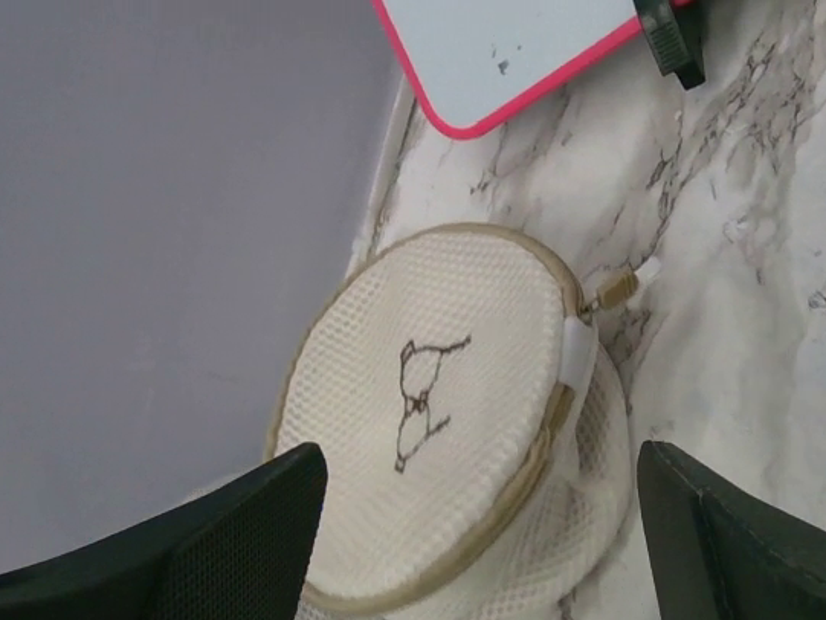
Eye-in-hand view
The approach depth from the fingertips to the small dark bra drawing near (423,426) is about 6.2 centimetres.
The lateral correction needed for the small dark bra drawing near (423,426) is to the left.
